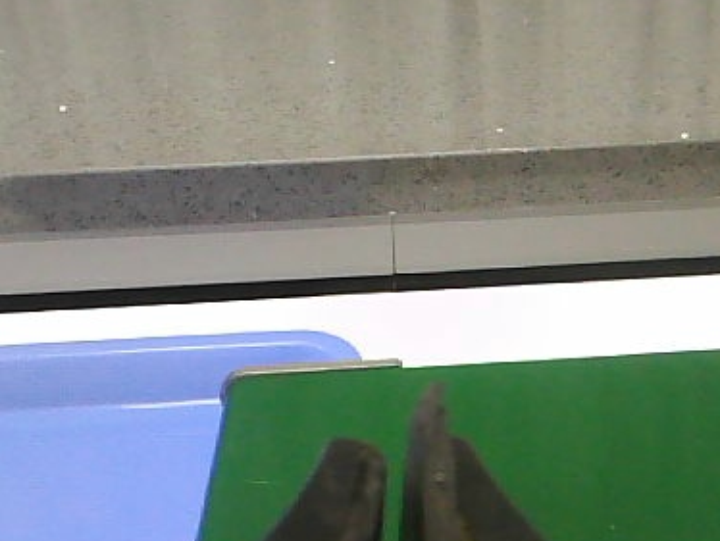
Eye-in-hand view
The estimated depth of point [565, 436] from the camera is 37.6 cm.
A string stretched from point [308, 135] to point [441, 534] would measure 52.8 cm.
Along the camera's viewing axis, point [172, 476] is 47.3 cm out.
By my estimate, point [237, 516] is 35.2 cm from the camera.
Point [308, 135] lies at roughly 60.5 cm from the camera.
Point [353, 237] is at a depth of 60.4 cm.
The scene depth at point [441, 534] is 9.1 cm.
